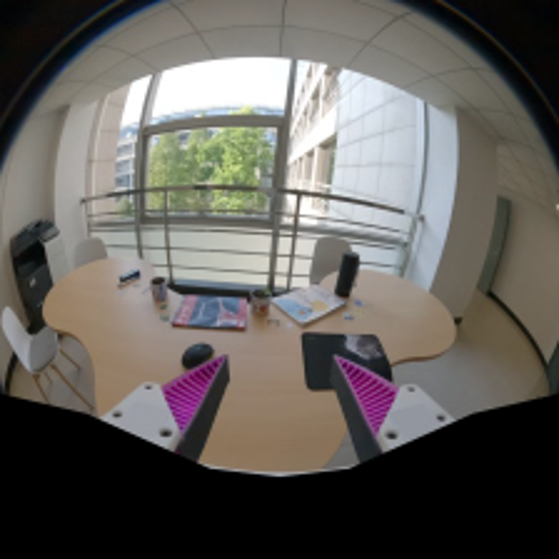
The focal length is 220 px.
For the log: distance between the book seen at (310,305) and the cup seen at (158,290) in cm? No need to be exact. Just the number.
64
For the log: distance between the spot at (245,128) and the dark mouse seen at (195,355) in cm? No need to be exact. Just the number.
200
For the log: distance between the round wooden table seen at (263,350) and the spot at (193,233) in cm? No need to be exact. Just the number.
175
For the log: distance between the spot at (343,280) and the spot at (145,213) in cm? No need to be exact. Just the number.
215
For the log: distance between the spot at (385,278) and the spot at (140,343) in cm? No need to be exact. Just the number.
134
